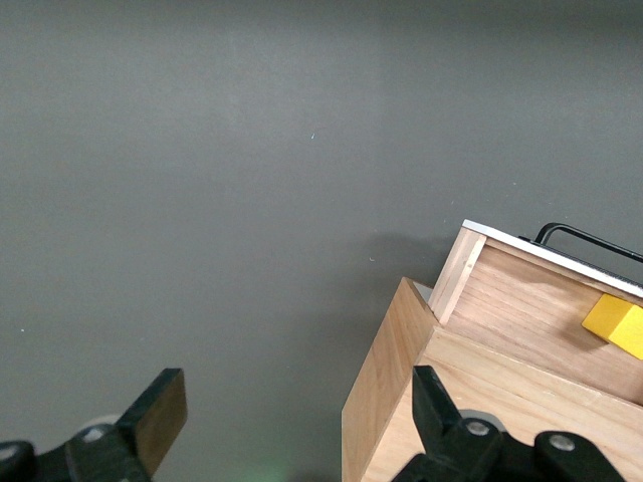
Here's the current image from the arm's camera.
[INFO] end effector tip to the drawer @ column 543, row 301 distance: 409 mm
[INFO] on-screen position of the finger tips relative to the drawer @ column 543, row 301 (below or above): Below
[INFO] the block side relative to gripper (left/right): Right
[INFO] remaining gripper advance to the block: 257 mm
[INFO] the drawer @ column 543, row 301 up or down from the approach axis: Down
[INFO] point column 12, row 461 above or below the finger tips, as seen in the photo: Below
